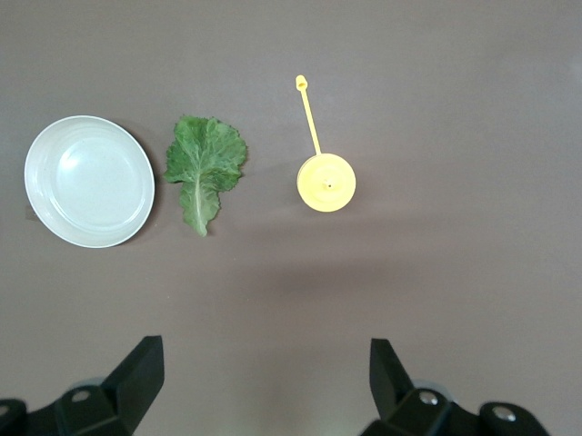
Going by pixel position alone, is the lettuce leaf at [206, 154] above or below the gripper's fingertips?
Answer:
above
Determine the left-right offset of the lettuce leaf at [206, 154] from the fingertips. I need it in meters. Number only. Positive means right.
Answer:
-0.113
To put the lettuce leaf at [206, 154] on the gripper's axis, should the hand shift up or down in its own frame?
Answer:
up
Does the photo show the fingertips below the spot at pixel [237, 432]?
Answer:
no
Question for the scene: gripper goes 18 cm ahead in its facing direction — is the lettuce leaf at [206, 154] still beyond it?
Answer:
yes
